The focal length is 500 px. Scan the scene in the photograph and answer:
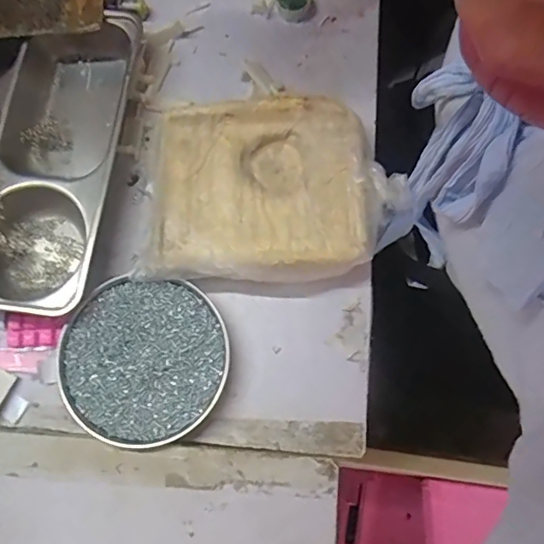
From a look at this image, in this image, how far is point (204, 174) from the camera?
434 millimetres

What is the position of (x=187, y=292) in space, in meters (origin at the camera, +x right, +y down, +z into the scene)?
(-0.071, 0.017, 0.421)

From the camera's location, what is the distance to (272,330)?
1.392 ft

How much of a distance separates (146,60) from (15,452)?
1.205 feet

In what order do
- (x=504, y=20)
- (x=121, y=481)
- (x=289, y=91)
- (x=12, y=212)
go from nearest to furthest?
(x=504, y=20)
(x=121, y=481)
(x=12, y=212)
(x=289, y=91)

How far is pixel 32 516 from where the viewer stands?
15.25 inches

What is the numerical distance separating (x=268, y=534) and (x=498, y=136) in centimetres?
32.0

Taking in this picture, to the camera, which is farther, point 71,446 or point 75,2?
point 75,2

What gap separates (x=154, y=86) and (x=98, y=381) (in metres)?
0.275

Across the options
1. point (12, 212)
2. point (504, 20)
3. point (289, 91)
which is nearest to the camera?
point (504, 20)

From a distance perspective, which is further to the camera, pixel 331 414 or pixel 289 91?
pixel 289 91

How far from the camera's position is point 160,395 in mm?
401

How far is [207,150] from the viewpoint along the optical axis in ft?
1.434

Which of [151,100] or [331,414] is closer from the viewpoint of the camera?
[331,414]

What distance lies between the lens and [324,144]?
1.439ft

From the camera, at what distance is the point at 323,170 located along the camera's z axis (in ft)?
1.414

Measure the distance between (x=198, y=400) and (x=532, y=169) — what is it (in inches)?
11.04

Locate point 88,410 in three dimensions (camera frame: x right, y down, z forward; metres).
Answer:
(-0.145, 0.110, 0.395)

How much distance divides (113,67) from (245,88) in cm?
13.1

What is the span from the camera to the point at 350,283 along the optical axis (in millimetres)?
431

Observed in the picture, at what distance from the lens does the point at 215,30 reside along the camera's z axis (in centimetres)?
50.2

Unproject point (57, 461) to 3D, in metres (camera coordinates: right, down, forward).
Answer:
(-0.170, 0.150, 0.395)

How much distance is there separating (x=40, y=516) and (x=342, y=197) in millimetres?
350
